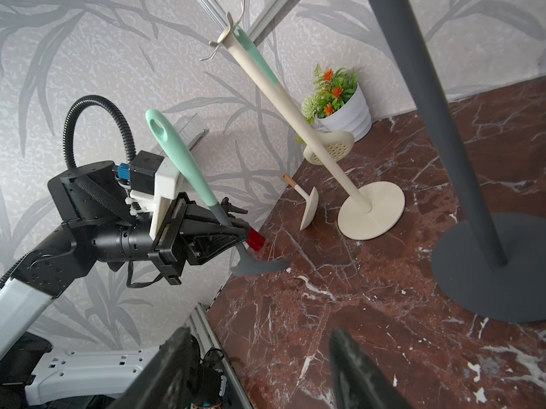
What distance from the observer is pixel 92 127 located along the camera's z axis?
1.926 ft

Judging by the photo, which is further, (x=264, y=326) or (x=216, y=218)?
(x=264, y=326)

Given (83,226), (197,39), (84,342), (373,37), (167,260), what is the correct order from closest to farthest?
1. (167,260)
2. (83,226)
3. (373,37)
4. (84,342)
5. (197,39)

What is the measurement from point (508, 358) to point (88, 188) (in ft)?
1.60

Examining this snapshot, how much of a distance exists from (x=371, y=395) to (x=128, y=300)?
0.79 metres

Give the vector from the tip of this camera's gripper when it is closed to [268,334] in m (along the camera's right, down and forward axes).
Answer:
(-0.005, 0.207, 0.394)

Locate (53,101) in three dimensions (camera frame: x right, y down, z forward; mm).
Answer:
(-554, -241, 541)

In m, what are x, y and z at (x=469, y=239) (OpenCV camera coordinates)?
(0.276, 0.046, 0.346)

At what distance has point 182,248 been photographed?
10.53 inches

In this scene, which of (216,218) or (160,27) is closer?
(216,218)

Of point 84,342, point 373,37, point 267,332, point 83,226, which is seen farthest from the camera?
point 84,342

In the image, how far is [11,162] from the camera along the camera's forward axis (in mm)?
509

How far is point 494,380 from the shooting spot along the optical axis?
25.6cm

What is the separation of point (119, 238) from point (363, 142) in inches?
24.48

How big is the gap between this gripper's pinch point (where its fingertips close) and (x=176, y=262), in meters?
0.20

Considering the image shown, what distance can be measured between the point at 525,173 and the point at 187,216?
47.3cm

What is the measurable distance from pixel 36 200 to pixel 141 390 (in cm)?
73.9

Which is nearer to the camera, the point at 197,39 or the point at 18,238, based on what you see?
the point at 18,238

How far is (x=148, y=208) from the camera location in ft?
0.83

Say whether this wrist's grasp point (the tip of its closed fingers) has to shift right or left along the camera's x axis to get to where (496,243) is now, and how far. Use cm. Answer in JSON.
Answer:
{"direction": "right", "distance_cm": 26.0}

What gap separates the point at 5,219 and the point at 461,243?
930 mm

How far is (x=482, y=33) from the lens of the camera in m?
0.45

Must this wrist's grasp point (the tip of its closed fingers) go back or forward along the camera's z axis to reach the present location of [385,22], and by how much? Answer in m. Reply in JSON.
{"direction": "forward", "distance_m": 0.071}

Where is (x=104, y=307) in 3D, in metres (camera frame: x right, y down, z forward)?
(-0.486, 0.277, 0.629)

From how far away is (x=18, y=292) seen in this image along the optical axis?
0.26 meters

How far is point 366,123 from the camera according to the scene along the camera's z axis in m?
0.66

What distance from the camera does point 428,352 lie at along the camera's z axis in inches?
11.98
